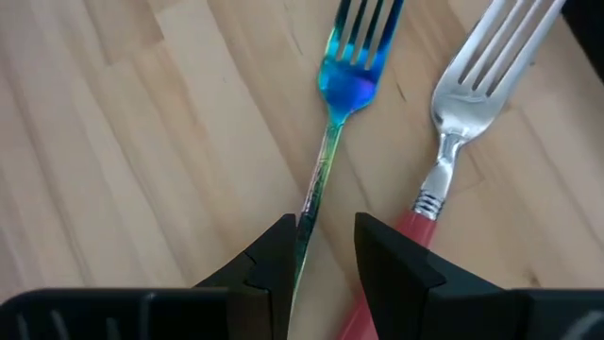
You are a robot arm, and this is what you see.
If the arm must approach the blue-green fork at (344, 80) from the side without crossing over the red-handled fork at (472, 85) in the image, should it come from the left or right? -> left
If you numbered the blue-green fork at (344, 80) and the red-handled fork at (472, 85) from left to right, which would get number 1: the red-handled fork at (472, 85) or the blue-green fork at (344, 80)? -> the blue-green fork
